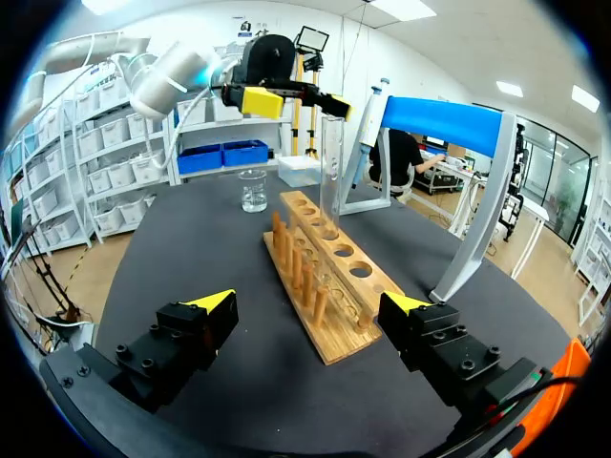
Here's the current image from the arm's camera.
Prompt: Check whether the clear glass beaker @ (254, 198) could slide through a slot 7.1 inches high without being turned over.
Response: yes

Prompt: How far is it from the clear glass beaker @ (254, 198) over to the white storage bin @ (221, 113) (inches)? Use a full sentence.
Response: The straight-line distance between the clear glass beaker @ (254, 198) and the white storage bin @ (221, 113) is 56.6 inches.

